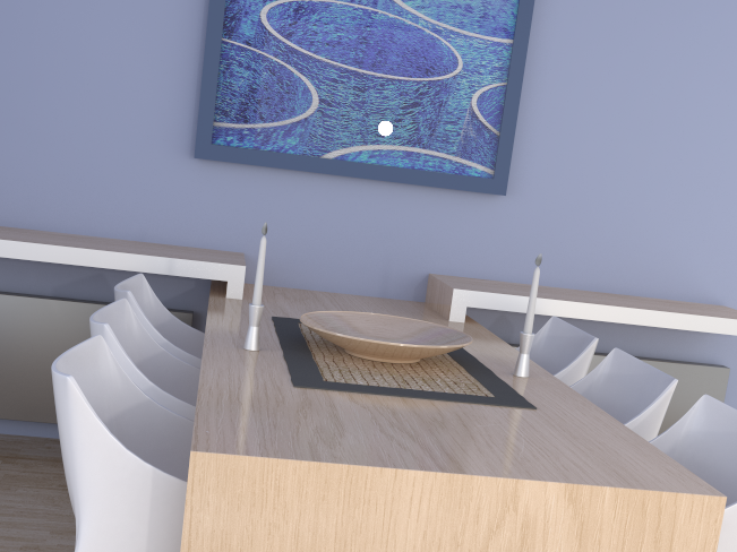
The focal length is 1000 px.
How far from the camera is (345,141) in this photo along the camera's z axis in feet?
13.0

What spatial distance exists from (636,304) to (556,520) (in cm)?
224

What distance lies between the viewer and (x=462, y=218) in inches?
163

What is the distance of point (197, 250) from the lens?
3913 millimetres

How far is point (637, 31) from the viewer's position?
13.6ft

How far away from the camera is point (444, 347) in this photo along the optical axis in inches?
105

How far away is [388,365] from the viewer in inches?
107

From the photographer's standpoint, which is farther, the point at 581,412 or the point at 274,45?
the point at 274,45

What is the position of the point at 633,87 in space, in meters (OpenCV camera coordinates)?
(1.08, -0.77, 4.18)

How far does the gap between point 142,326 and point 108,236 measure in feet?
3.93

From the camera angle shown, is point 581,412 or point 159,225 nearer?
point 581,412

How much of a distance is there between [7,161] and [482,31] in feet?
6.30

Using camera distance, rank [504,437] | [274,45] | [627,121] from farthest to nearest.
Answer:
[627,121] → [274,45] → [504,437]

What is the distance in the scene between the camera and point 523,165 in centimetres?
416

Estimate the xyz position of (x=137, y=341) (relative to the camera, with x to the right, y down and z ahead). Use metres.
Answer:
(-0.66, 0.19, 2.86)

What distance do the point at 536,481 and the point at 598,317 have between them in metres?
2.05

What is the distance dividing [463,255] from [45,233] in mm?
1669

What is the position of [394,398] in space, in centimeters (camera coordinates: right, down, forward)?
(6, 29, 234)

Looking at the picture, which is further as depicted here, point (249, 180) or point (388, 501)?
point (249, 180)

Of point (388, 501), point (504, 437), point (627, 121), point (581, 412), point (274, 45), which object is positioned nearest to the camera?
point (388, 501)

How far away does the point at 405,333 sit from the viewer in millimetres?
3018

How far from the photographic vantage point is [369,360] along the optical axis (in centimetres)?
276

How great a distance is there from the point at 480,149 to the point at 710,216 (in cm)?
105
